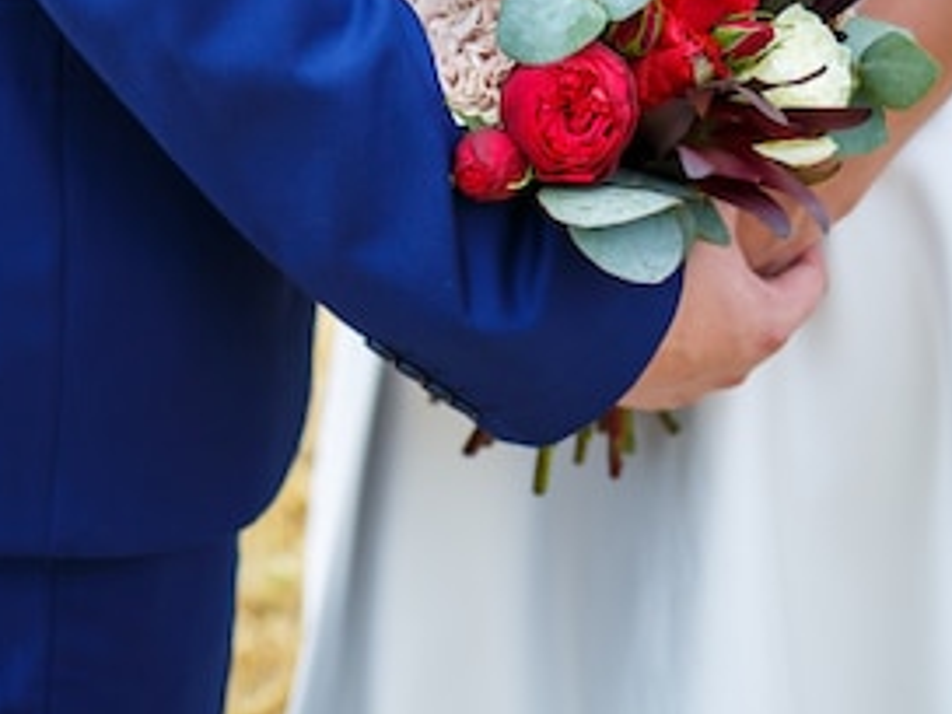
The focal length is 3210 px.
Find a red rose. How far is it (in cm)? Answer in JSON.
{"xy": [572, 113], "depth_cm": 143.8}
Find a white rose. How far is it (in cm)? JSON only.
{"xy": [803, 78], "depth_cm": 148.0}
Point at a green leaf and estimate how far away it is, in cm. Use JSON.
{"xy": [603, 204], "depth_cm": 145.2}
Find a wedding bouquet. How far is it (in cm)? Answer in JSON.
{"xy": [638, 15], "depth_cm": 147.8}
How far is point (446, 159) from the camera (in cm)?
145.4
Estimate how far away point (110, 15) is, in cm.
139.0
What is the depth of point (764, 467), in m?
1.791
